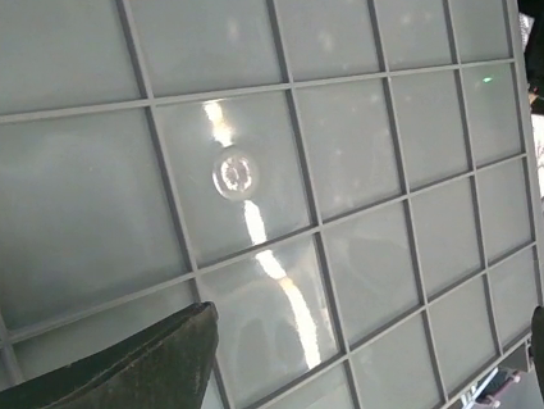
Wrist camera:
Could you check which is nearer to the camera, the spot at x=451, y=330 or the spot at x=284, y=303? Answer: the spot at x=284, y=303
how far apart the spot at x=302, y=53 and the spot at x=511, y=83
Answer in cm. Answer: about 14.4 centimeters
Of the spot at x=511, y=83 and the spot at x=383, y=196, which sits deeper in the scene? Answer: the spot at x=511, y=83
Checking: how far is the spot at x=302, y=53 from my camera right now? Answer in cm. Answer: about 19.4 centimeters
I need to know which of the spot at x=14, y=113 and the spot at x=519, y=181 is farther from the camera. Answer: the spot at x=519, y=181
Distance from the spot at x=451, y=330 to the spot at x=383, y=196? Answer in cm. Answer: about 7.7 centimeters
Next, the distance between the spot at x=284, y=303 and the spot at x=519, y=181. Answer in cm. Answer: about 16.8 centimeters
